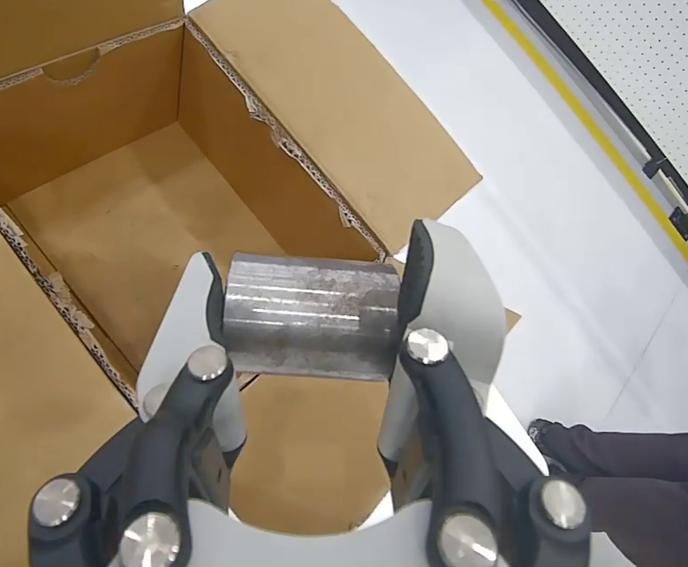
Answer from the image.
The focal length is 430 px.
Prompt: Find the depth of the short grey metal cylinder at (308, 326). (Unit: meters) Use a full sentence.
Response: Measured from the camera, the short grey metal cylinder at (308, 326) is 0.117 m away.

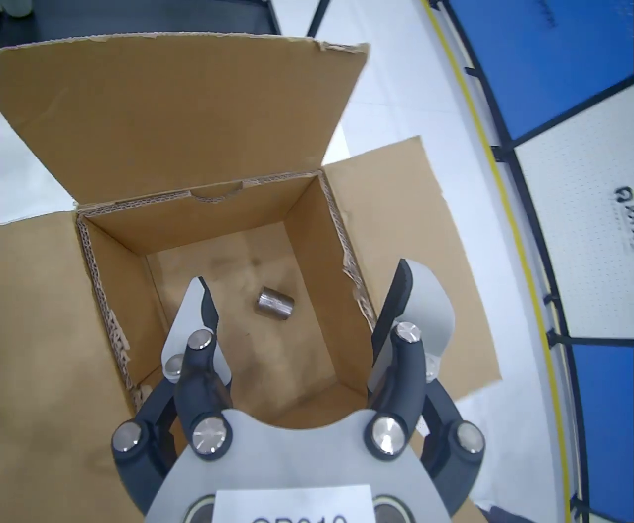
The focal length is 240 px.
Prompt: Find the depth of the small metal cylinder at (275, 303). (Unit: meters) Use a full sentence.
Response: Measured from the camera, the small metal cylinder at (275, 303) is 0.356 m away.

